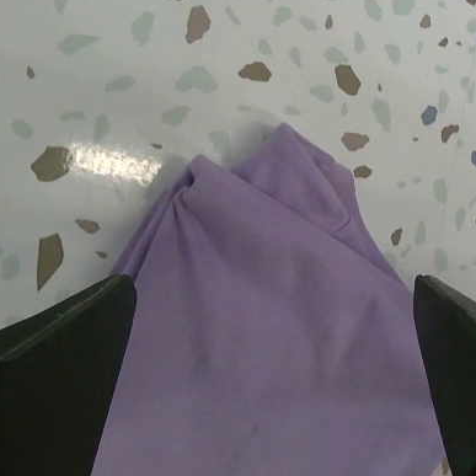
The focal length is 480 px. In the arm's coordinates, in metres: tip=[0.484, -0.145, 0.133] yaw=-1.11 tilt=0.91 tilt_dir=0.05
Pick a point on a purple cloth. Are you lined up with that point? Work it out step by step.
Purple cloth: at (272, 380)
Spot straight below the gripper: (188, 248)
Error right in the image ≈ 0.049 m
Error up in the image ≈ -0.077 m
Image right, in the arm's axes = (cos(yaw), sin(yaw)) = (cos(-1.11), sin(-1.11)) = (0.445, -0.896)
Image up, in the arm's axes = (-sin(yaw), cos(yaw)) = (0.896, 0.445)
Move = error right * image right + error up * image up = 0.049 * (0.445, -0.896) + (-0.077) * (0.896, 0.445) = (-0.047, -0.078) m
Target = tip + move = (0.484, -0.145) + (-0.047, -0.078) = (0.437, -0.223) m
Length of the move = sqrt((-0.047)^2 + (-0.078)^2) = 0.091 m
Lined up (within 0.02 m)? 0.091 >= 0.02, so no
